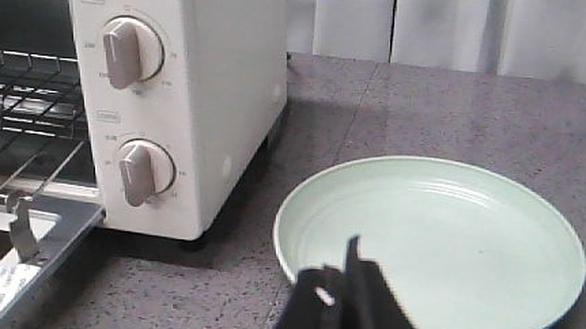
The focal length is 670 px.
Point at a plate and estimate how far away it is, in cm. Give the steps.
Location: (481, 261)
Edge pixels: (305, 182), (565, 312)
Size in the image = √((565 - 305)² + (312 - 182)²) = 291 px
Real size ≈ 19.2 cm
Depth = focal length · real size / size in the image = 670 · 19.2 / 291 = 44.2 cm
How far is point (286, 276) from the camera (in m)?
0.430
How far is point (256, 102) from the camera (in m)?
0.492
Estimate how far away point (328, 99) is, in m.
0.666
